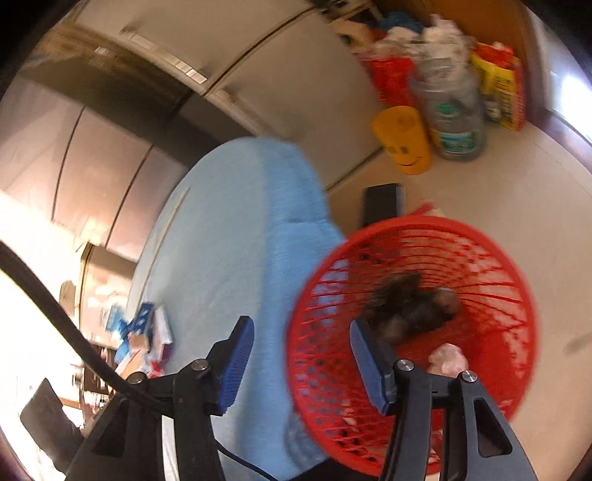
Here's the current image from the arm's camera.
> Give a pixel on a large plastic jar, and its distance along the optical axis in mm.
(455, 115), 489 mm
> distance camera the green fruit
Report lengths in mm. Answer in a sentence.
There isn't a green fruit in this view.
> Locate the yellow cup and estimate the distance from the camera (mm).
(403, 141), 660 mm
> Depth to the surface at (214, 174), please. Report lengths in mm. Answer in a sentence.
From the lens, the surface at (214, 174) is about 450 mm away.
